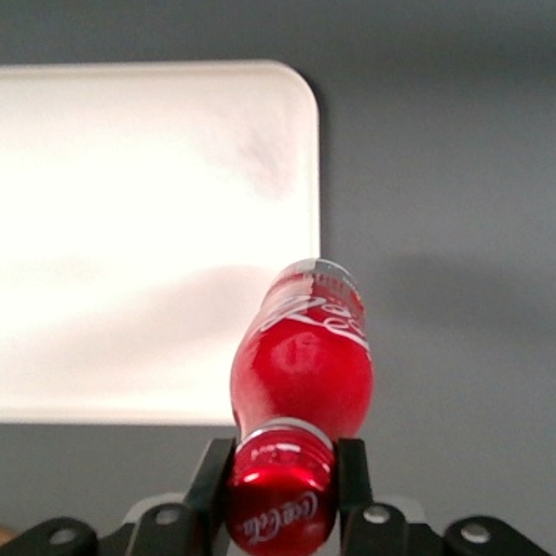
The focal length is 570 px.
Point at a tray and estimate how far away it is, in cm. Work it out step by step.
Pixel: (65, 237)
Edges: (76, 67), (76, 422)
Span in the image = 422 - 67 = 355 px
Physical span: about 27.3 cm
Depth = focal length * physical span / span in the image = 570 * 27.3 / 355 = 43.8 cm
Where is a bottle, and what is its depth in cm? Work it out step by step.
Pixel: (302, 370)
Edges: (232, 408), (365, 413)
Span in the image = sqrt((365 - 232)^2 + (413 - 408)^2) = 133 px
Physical span: about 4.5 cm
Depth = focal length * physical span / span in the image = 570 * 4.5 / 133 = 19.3 cm
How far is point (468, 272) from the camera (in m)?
0.424
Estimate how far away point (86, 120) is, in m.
0.403
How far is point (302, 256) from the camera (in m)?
0.420
